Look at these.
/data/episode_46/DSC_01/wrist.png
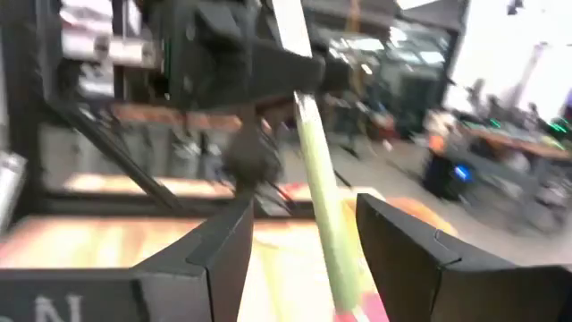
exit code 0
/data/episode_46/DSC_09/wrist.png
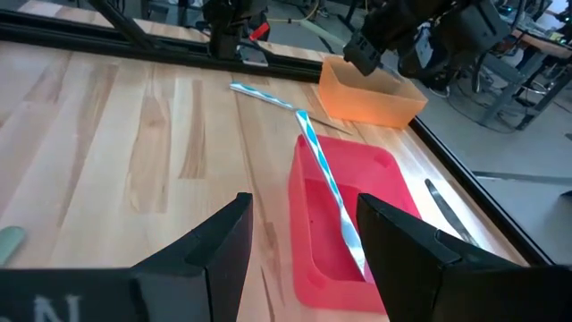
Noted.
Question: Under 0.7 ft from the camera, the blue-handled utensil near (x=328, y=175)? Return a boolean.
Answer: false

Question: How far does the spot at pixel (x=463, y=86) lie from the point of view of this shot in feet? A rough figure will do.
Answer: 11

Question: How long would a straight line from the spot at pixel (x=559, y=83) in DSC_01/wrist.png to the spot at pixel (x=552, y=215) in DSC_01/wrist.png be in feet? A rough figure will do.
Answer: 5

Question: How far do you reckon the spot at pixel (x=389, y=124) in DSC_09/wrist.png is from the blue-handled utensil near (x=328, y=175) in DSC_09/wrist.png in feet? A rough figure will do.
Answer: 1

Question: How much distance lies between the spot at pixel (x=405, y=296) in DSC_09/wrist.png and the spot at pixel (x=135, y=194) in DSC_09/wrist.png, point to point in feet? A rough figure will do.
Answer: 1

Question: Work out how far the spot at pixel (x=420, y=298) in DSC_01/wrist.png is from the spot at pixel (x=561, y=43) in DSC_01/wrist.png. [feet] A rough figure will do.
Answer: 15

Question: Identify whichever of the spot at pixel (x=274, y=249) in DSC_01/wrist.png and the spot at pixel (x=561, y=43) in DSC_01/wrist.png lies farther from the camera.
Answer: spot at pixel (x=561, y=43) in DSC_01/wrist.png

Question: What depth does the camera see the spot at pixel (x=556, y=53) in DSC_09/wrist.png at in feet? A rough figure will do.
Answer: 8

